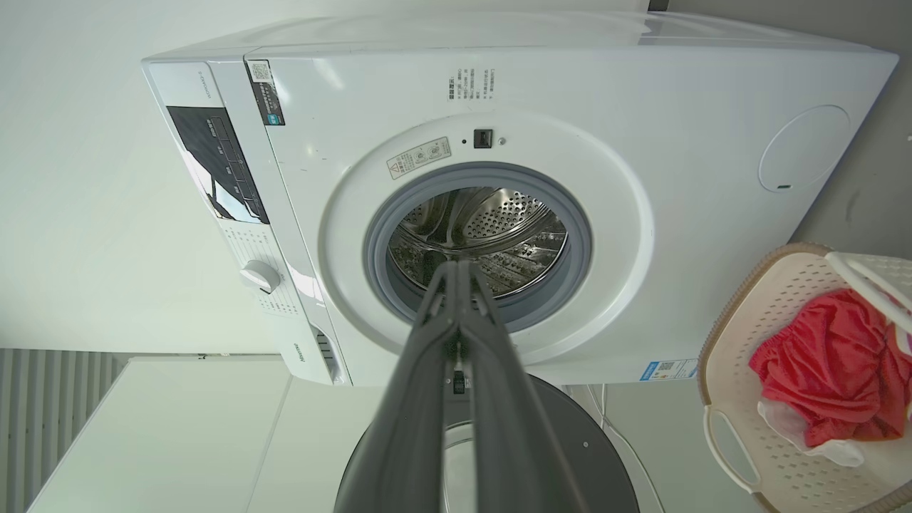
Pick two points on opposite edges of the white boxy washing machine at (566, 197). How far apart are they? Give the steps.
Physical size: about 80.8 cm
Opposite edges: (205, 200), (816, 196)
Apparent size = sqrt((816 - 205)^2 + (200 - 196)^2) = 611 px
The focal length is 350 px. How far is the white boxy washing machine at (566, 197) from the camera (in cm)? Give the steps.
Depth = focal length * physical size / apparent size = 350 * 80.8 / 611 = 46.3 cm
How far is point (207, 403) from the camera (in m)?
1.348
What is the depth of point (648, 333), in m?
0.620
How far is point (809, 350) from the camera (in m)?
0.407
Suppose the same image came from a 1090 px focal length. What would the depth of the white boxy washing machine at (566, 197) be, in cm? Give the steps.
Depth = focal length * physical size / apparent size = 1090 * 80.8 / 611 = 144.1 cm
